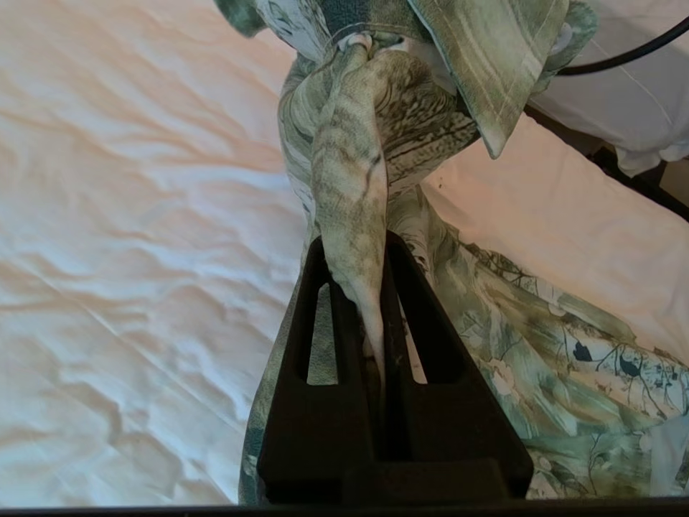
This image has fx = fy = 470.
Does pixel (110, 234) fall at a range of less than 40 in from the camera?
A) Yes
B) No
A
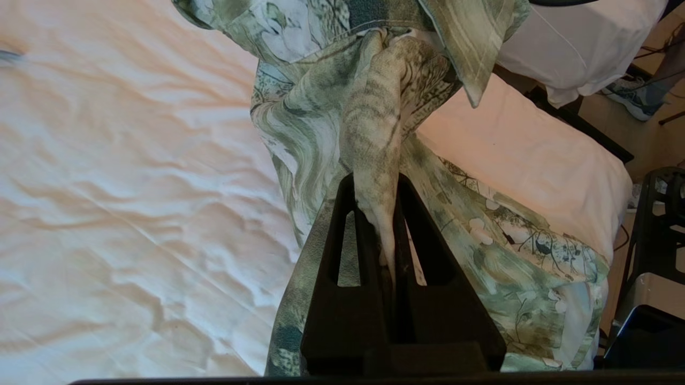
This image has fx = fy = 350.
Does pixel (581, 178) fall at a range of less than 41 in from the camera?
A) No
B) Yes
B
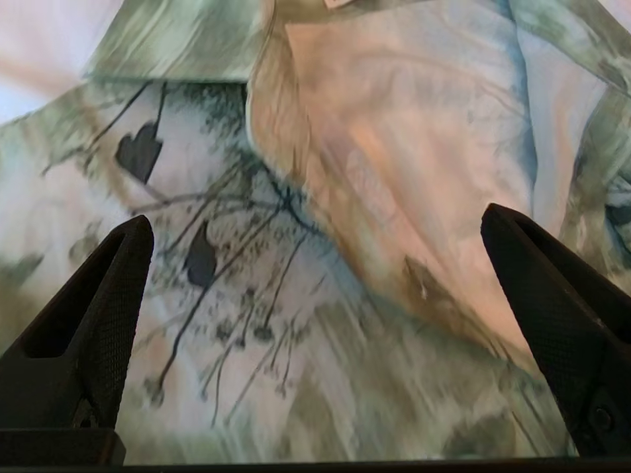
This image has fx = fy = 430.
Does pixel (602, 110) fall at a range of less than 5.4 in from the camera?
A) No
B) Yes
A
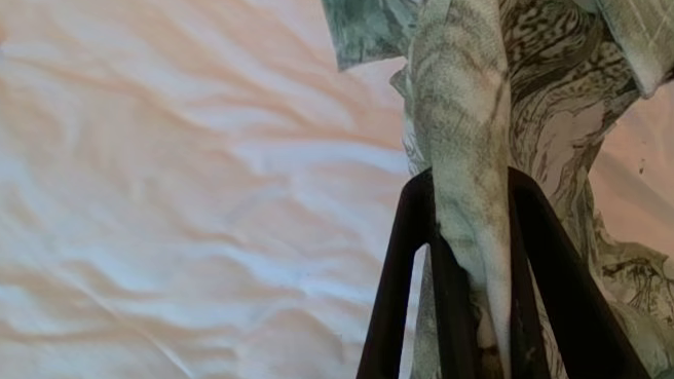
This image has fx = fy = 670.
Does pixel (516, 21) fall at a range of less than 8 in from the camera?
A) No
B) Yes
B
